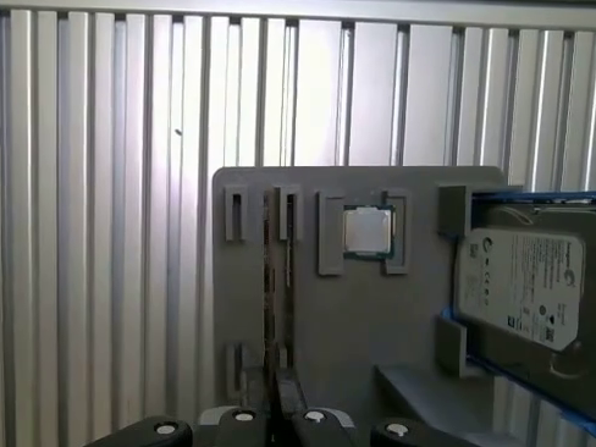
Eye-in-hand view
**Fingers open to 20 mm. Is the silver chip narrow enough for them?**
No

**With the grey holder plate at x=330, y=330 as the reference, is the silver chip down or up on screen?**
up

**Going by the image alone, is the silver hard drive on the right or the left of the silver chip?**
right

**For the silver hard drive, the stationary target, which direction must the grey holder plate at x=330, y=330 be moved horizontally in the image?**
right

